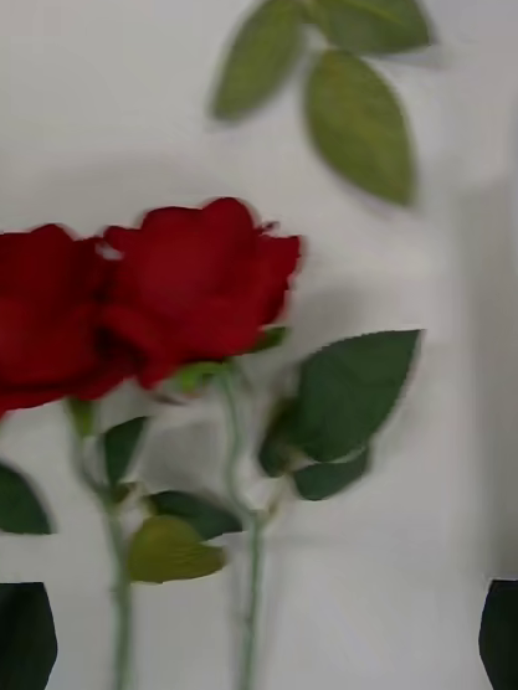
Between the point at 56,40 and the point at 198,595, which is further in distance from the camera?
the point at 198,595

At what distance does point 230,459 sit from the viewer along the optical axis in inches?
9.82

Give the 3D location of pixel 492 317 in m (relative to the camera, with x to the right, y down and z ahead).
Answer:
(0.108, -0.013, 0.225)

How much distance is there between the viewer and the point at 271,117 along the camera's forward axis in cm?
22.4

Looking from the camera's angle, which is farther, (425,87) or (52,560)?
(52,560)

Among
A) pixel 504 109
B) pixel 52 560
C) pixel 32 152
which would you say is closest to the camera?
pixel 504 109

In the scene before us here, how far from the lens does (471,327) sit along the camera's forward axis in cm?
22.7

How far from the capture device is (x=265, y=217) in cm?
23.1

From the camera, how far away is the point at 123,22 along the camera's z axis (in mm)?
226

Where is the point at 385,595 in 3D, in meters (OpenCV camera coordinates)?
(0.066, 0.131, 0.250)

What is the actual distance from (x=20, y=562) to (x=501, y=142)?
0.328m

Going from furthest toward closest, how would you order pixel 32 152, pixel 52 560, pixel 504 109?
1. pixel 52 560
2. pixel 32 152
3. pixel 504 109

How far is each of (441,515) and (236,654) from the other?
0.451ft

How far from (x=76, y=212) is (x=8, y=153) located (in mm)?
45

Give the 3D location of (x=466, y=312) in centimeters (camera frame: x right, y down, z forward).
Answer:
(9.6, -1.5, 22.6)

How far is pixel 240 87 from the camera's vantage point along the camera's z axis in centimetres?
22.2

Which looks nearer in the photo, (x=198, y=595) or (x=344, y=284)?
(x=344, y=284)

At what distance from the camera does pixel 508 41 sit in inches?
8.23

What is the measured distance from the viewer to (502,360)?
227 millimetres

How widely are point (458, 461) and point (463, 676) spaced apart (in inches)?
4.74

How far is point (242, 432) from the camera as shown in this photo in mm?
247

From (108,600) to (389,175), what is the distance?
266 millimetres

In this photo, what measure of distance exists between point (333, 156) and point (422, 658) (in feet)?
0.849
